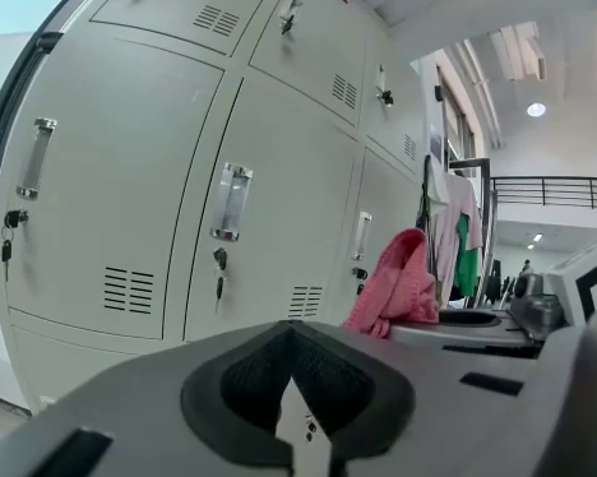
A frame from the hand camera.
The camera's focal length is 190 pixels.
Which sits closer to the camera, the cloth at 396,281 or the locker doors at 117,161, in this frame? cloth
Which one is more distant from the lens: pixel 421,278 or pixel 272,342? pixel 421,278
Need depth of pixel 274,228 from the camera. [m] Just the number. 0.304
